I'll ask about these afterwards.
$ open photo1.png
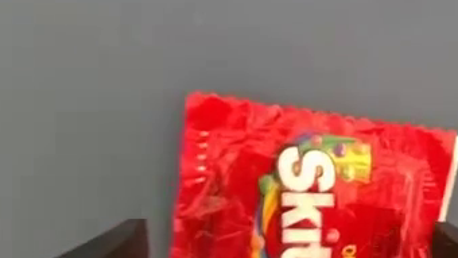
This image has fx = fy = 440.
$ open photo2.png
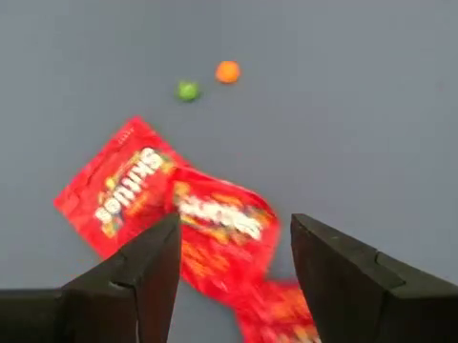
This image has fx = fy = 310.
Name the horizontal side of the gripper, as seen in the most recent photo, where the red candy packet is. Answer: left
